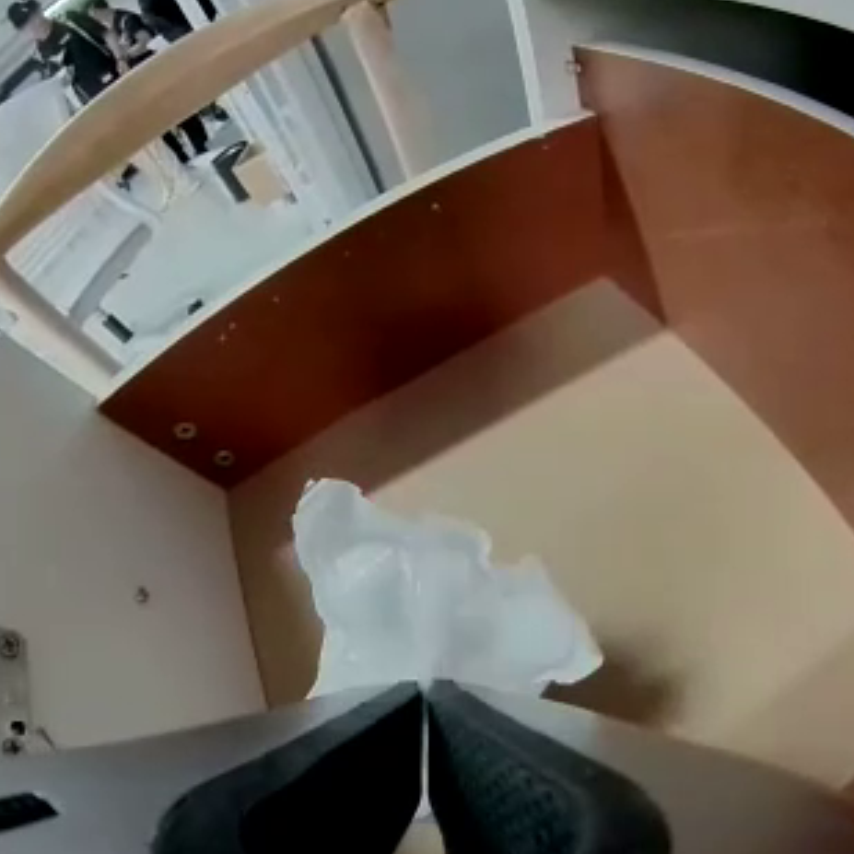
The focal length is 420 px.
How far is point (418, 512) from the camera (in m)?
0.203
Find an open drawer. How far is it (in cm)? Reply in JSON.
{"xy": [753, 468], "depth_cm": 15.9}
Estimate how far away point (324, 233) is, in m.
0.162
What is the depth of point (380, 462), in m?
0.224
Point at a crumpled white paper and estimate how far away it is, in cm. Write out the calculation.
Pixel: (435, 590)
Endpoints: (310, 587), (556, 587)
Span in the image = 556 - 310 = 246 px
Physical span ≈ 7.5 cm
Distance from the camera = focal length · physical span / span in the image = 420 · 7.5 / 246 = 12.8 cm
